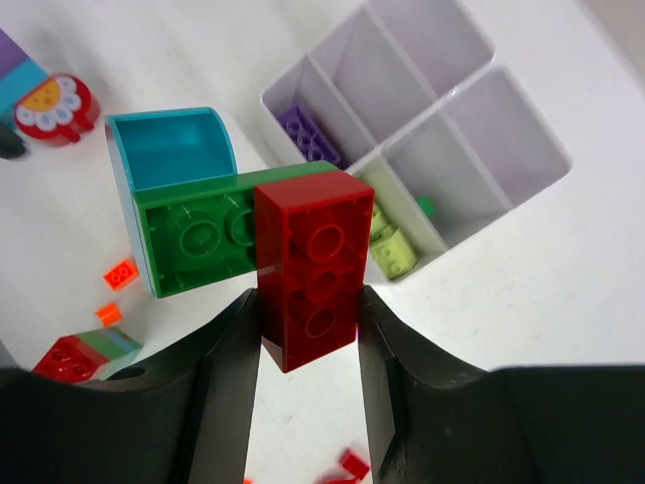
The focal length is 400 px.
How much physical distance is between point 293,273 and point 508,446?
0.091 m

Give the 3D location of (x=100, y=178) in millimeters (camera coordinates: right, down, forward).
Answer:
(-203, -60, 357)

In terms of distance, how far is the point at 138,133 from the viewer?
4.67 inches

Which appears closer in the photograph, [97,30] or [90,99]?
[90,99]

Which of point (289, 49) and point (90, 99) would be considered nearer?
point (90, 99)

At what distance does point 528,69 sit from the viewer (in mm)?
439

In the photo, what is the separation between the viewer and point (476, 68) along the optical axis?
298 millimetres

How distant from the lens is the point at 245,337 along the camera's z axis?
0.111 metres

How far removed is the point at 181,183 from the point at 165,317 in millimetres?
268

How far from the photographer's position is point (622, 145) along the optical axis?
44.5cm

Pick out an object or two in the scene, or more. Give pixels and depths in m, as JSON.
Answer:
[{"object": "dark green plate", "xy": [198, 237], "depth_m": 0.118}, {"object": "red brick", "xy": [308, 267], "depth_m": 0.122}, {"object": "white divided tray", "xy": [505, 141], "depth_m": 0.318}]

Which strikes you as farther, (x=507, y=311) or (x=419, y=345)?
(x=507, y=311)

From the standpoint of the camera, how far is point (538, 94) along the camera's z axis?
43.7 centimetres

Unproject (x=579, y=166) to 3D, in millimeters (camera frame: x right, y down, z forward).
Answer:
(281, -86, 434)

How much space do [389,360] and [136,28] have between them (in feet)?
1.392

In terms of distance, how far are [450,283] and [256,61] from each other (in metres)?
0.293

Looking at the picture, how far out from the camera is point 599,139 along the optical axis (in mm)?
442

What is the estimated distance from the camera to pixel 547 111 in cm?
43.6
